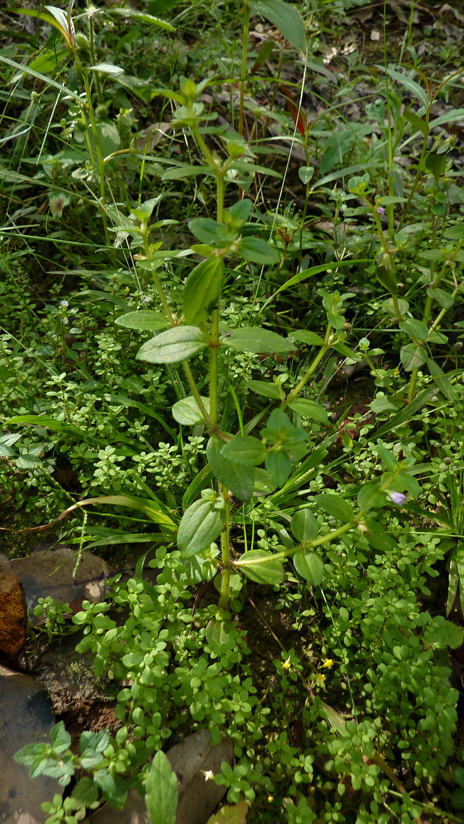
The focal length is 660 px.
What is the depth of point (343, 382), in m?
0.52
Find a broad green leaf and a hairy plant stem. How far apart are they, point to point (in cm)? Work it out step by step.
Broad green leaf: at (172, 345), depth ≈ 30.5 cm
Hairy plant stem: at (174, 323), depth ≈ 33.1 cm
Gap in the image plane ≈ 1.4 cm
Depth gap = 33.1 - 30.5 = 2.6 cm
Distance = √(gap in the image plane² + depth gap²) = √(1.4² + 2.6²) = 3.0 cm
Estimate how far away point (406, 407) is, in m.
0.46
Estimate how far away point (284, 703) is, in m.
0.36
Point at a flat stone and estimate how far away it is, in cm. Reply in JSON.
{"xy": [61, 577], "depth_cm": 40.6}
